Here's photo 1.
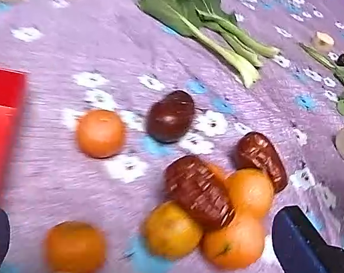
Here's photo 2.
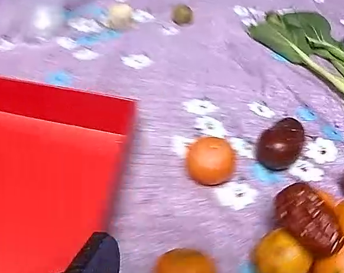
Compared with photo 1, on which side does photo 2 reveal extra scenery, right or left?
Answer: left
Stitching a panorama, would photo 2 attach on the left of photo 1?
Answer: yes
